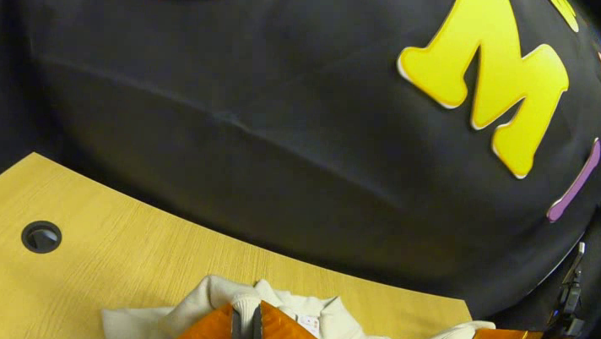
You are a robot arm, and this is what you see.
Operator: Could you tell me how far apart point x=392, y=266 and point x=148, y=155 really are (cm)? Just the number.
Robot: 47.7
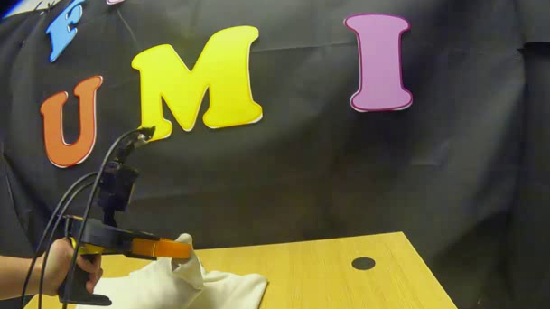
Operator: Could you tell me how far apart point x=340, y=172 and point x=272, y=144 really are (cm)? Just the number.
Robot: 19.0
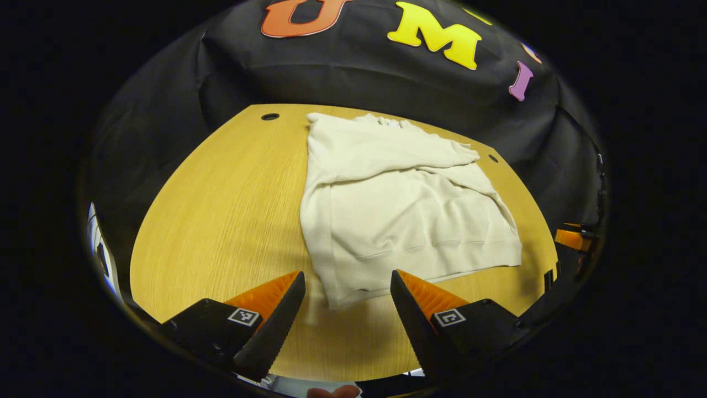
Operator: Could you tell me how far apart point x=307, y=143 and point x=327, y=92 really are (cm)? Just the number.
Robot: 31.4
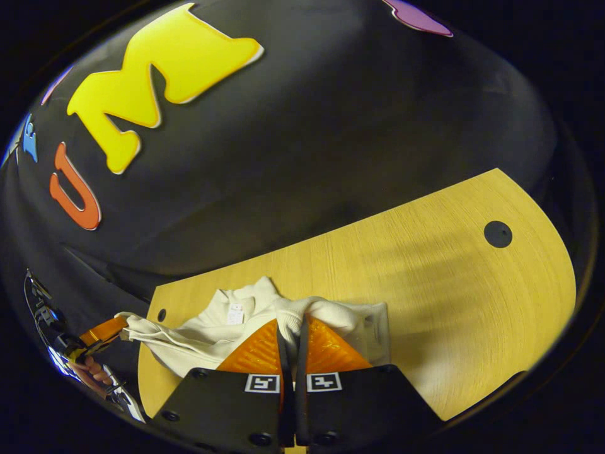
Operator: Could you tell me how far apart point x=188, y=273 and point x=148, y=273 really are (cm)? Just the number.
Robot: 18.9
